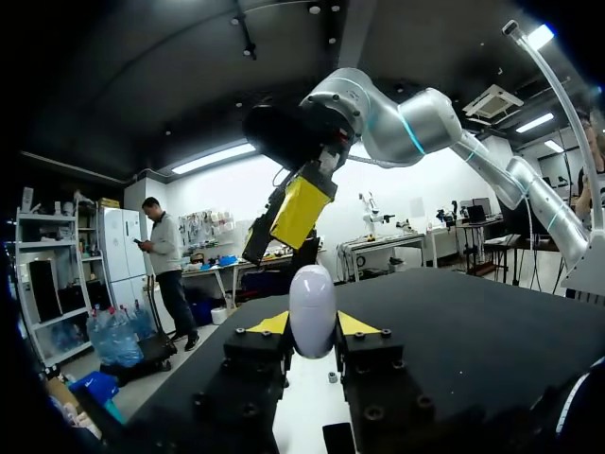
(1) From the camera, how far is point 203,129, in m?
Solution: 2.64 meters
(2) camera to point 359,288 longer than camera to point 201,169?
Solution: nope
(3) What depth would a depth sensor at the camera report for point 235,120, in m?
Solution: 2.66 meters
